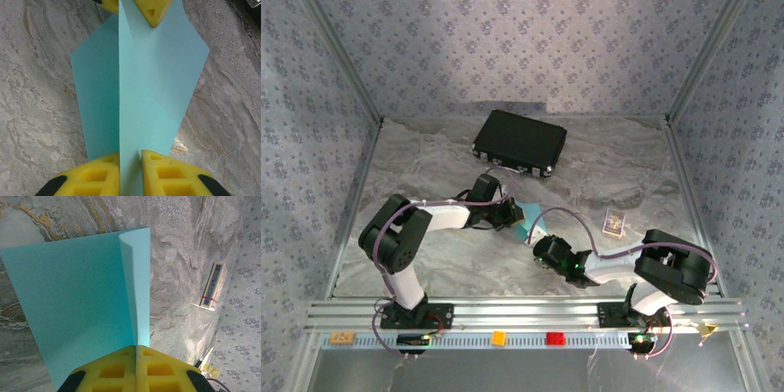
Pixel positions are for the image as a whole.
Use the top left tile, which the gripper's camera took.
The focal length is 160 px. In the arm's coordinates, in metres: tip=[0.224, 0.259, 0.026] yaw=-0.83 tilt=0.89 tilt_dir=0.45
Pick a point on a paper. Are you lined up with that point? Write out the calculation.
Paper: pixel (159, 73)
Spot straight below the gripper: (132, 158)
Gap right in the picture ~ 0.021 m
Gap up in the picture ~ 0.060 m
Picture right, in the arm's axes = (cos(yaw), sin(yaw)) = (cos(-0.83), sin(-0.83)) = (0.675, -0.738)
Picture up, in the arm's axes = (-sin(yaw), cos(yaw)) = (0.738, 0.675)
Move = gap right * picture right + gap up * picture up = 0.021 * (0.675, -0.738) + 0.060 * (0.738, 0.675) = (0.058, 0.025) m
New position = tip + move = (0.224, 0.259) + (0.058, 0.025) = (0.282, 0.284) m
Length of the move = sqrt(0.058**2 + 0.025**2) = 0.063 m
Lined up (within 0.02 m)? 0.063 >= 0.02, so no
